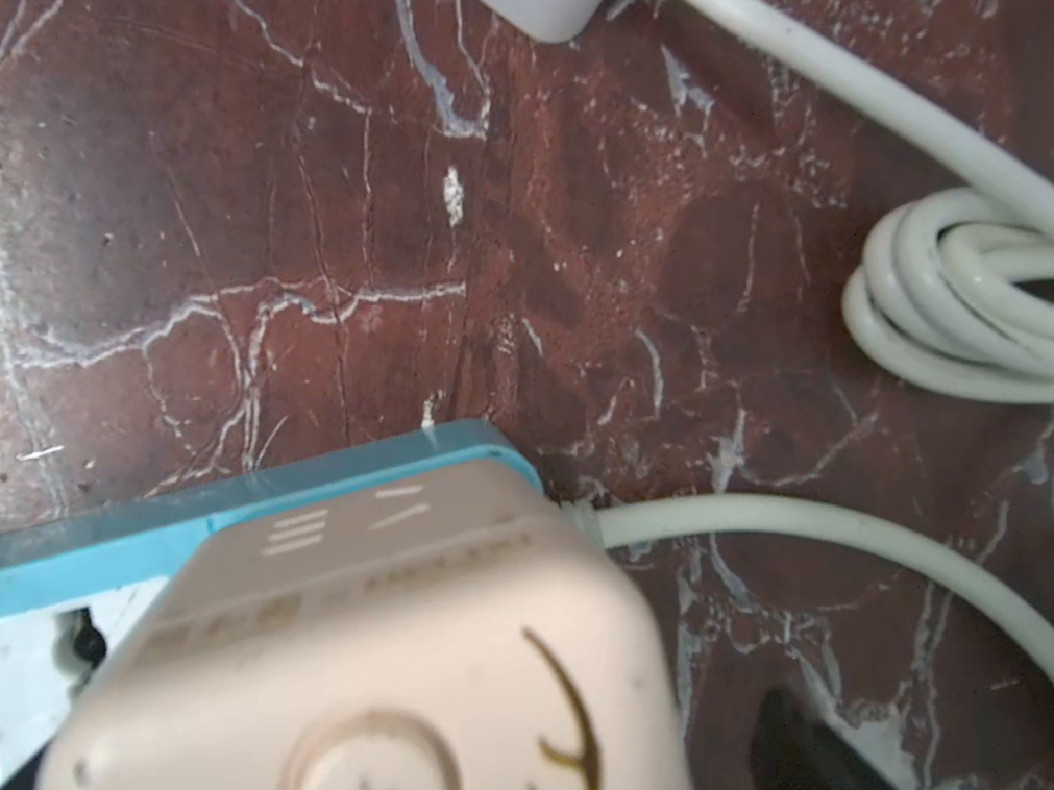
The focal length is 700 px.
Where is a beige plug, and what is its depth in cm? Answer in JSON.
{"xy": [364, 758], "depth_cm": 5.9}
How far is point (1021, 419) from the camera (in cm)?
16.4
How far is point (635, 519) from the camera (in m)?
0.151
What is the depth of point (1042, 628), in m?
0.156
